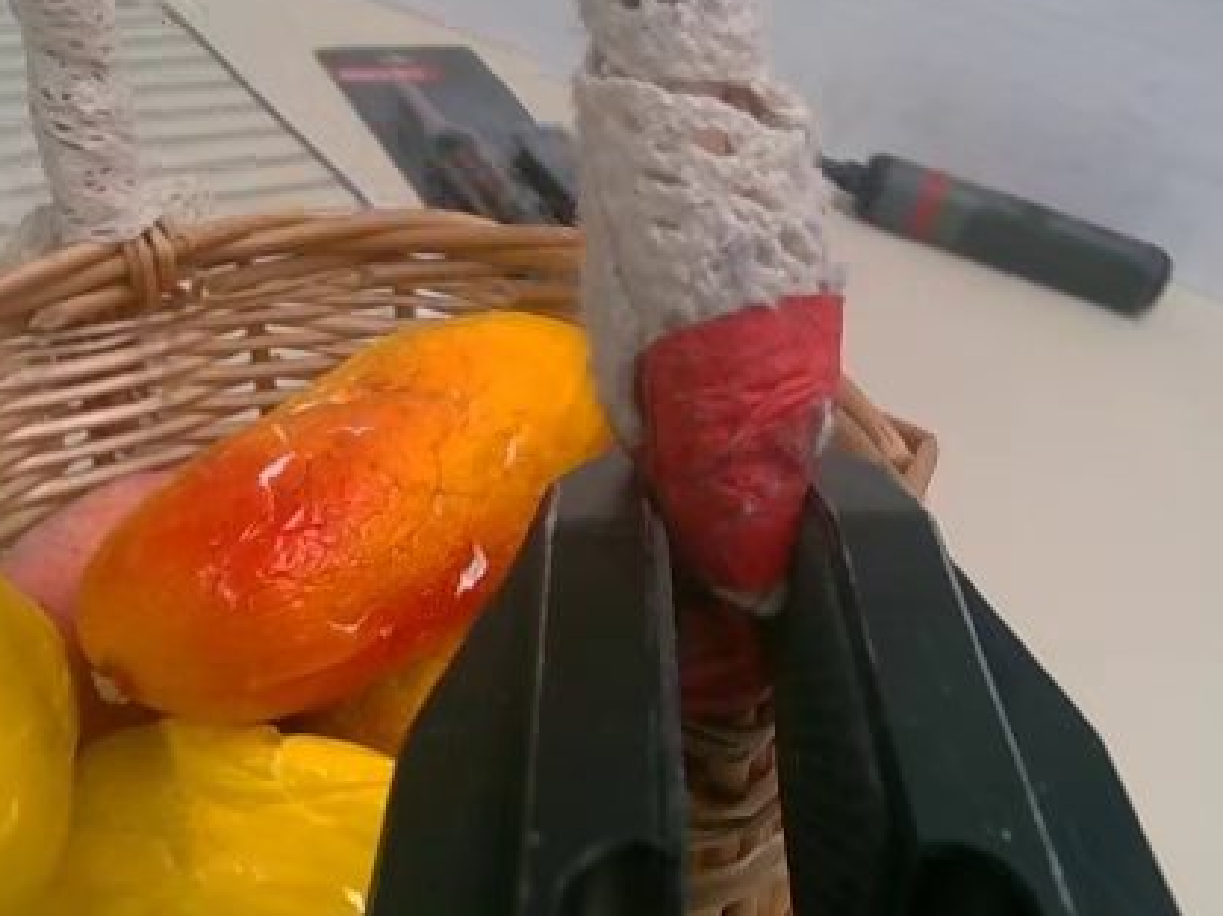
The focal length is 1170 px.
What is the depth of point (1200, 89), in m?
0.58
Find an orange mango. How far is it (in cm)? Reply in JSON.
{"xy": [328, 549], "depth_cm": 17.3}
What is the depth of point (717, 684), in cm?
8.3
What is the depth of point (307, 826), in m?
0.17
